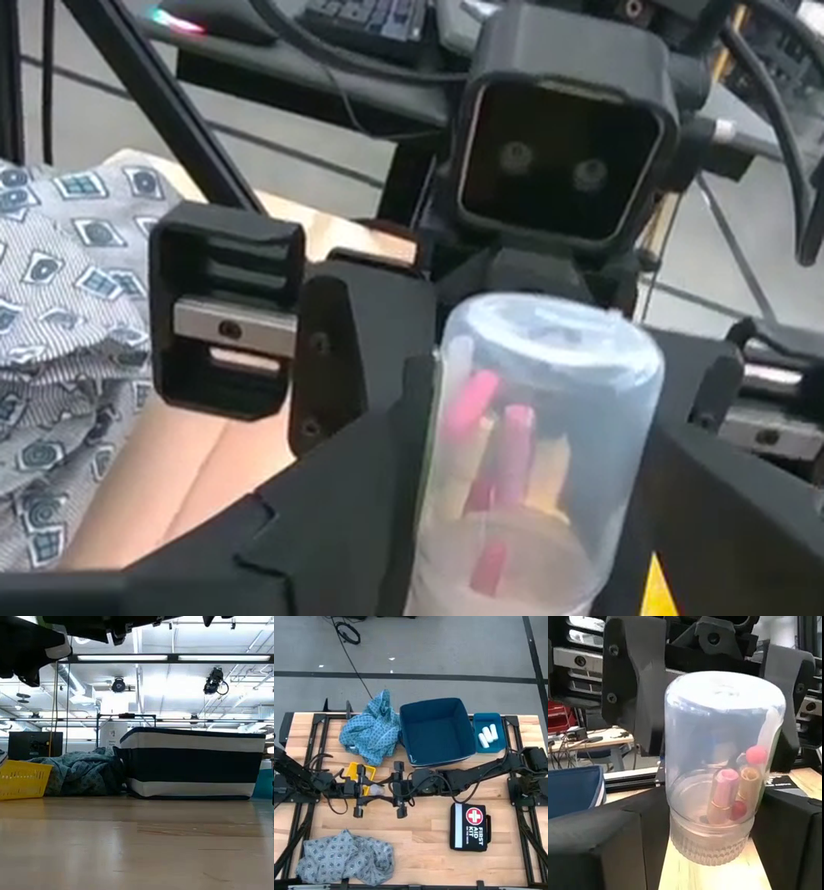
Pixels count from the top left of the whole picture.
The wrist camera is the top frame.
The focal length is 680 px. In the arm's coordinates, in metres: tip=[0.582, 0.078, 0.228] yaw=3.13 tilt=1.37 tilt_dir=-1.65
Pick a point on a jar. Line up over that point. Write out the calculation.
Jar: pixel (519, 492)
Going straight down, the gripper lands at: (529, 436)
Gap right in the picture ≈ -0.004 m
Gap up in the picture ≈ -0.016 m
Picture right, in the arm's axes = (cos(yaw), sin(yaw)) = (cos(3.13), sin(3.13)) = (-1.000, 0.012)
Picture up, in the arm's axes = (-sin(yaw), cos(yaw)) = (-0.012, -1.000)
Move = gap right × picture right + gap up × picture up = -0.004 × (-1.000, 0.012) + (-0.016) × (-0.012, -1.000) = (0.004, 0.016) m
New position = tip + move = (0.582, 0.078) + (0.004, 0.016) = (0.586, 0.094) m
Length of the move = √(0.004² + 0.016²) = 0.016 m
Lined up before moving (within 0.02 m)? 0.016 < 0.02, so yes
